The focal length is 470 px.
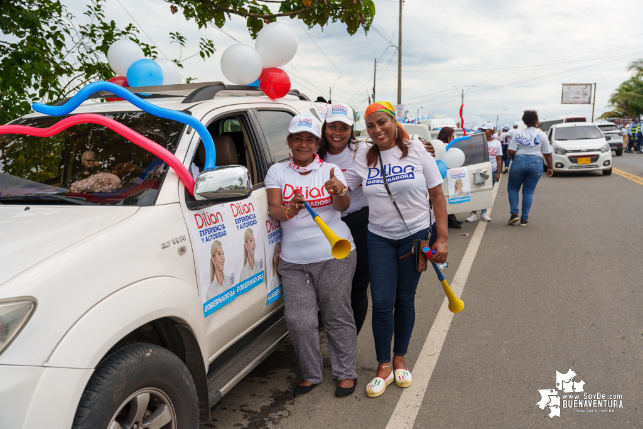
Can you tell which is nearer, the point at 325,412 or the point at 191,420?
the point at 191,420

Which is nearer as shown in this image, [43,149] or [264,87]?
[43,149]

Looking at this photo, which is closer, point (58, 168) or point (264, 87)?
point (58, 168)

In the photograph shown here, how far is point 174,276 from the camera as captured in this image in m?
2.27

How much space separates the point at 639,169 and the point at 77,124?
2020 centimetres

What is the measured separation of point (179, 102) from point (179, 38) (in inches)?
166

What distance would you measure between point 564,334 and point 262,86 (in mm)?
3380

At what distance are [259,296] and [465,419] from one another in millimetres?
1527

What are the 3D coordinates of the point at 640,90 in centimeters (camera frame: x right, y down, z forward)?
(3176, -1233, 4703)

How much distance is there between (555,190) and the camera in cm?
1299

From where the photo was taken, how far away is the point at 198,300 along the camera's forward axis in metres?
2.41

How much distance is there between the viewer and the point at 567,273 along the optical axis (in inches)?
226

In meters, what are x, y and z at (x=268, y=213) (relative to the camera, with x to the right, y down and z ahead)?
(-0.36, -0.01, 3.22)

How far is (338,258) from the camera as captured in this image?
9.93ft

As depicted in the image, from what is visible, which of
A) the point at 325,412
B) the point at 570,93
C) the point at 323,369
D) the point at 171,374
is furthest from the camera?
the point at 570,93

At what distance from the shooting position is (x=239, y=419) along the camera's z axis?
3086mm

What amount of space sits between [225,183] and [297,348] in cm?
151

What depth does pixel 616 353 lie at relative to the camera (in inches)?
147

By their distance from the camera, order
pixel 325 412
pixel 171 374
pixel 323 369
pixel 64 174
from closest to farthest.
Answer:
pixel 171 374
pixel 64 174
pixel 325 412
pixel 323 369

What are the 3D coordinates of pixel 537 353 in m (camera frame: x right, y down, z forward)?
(1.74, 1.12, 3.80)

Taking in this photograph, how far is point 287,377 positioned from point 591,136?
53.6 feet

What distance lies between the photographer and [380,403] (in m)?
3.26

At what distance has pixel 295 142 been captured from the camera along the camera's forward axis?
3246 millimetres
